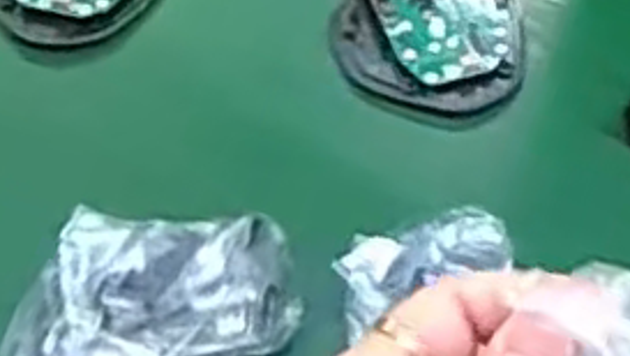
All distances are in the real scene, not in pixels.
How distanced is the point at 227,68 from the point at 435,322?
2.288ft

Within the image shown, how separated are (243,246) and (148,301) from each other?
1.53 inches

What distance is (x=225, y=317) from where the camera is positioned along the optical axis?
45.3 cm

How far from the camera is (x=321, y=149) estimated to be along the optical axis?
1.047 meters

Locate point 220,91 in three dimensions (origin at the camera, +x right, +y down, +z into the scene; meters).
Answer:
(-0.070, -0.064, 1.027)

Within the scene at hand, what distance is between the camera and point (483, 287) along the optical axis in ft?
1.129

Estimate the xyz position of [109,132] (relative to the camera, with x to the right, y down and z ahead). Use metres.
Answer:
(-0.149, -0.033, 1.017)

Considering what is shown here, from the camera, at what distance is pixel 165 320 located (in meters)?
0.448

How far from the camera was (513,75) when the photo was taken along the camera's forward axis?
0.520m

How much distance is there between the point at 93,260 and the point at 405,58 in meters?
0.143

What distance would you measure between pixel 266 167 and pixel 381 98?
1.713 ft

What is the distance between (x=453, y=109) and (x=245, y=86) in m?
0.522

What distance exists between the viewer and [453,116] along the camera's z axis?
1.706ft

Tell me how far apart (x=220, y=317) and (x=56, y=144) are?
23.02 inches

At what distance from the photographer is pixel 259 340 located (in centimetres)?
45.0

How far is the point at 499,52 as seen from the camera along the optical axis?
1.711 ft

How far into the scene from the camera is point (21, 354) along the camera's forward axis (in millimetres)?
445

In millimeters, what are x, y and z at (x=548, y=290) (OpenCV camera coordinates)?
(56, 27, 329)
